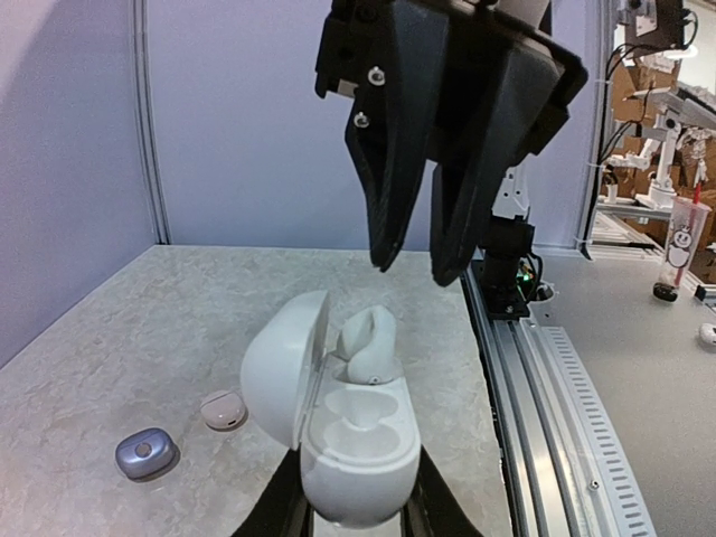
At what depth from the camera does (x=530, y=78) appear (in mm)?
100

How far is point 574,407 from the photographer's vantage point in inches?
14.41

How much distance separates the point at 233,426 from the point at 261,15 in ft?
2.509

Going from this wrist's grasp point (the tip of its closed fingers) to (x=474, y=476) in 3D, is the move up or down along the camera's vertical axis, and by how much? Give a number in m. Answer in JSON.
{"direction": "down", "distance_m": 0.145}

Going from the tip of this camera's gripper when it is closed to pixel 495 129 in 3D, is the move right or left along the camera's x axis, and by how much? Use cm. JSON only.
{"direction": "right", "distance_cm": 3.9}

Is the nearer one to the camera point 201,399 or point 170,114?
point 201,399

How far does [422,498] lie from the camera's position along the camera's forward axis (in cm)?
7.0

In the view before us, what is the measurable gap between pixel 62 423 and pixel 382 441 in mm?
472

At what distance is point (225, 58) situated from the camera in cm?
72.0

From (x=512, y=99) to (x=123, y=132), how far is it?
887mm

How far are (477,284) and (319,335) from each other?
0.579 metres

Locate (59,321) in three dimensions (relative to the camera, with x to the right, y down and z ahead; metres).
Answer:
(-0.524, 0.105, 0.531)

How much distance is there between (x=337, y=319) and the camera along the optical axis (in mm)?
557

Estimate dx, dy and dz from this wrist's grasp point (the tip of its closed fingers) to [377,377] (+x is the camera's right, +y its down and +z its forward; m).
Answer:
(0.005, -0.023, 0.001)

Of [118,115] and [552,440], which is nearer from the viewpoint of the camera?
[552,440]

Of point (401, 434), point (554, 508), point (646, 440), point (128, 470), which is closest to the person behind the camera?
point (401, 434)

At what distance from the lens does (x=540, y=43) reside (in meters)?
0.115

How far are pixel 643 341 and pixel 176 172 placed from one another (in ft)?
3.349

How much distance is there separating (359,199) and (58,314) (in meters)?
0.661

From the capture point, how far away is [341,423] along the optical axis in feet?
0.241

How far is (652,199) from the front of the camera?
1.050 m

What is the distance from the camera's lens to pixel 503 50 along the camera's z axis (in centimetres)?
10.3

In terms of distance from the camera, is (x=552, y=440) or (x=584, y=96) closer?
(x=552, y=440)

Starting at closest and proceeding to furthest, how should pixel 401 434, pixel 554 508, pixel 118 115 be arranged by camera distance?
pixel 401 434 < pixel 554 508 < pixel 118 115

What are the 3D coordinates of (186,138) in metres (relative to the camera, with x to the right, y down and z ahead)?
(-0.398, -0.293, 0.807)

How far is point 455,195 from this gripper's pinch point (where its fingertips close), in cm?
9.1

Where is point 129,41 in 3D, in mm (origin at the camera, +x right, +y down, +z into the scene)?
(-530, -518, 682)
